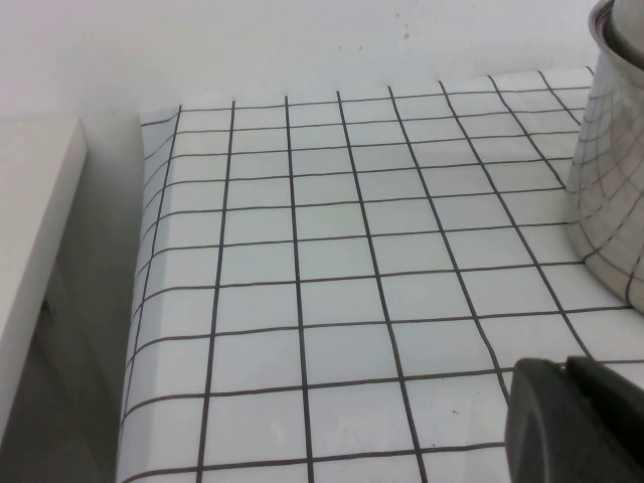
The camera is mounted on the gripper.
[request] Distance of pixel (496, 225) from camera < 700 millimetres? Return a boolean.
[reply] true
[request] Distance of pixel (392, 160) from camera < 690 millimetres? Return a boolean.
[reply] true
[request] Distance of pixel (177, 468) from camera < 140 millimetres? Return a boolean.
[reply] false
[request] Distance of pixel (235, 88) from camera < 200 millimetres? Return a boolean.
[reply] false
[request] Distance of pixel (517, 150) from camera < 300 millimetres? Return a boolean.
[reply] false
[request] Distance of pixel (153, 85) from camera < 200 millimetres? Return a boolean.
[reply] false
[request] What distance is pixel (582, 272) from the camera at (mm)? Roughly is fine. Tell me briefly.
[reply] By my estimate, pixel (582, 272) is 351 millimetres from the camera.
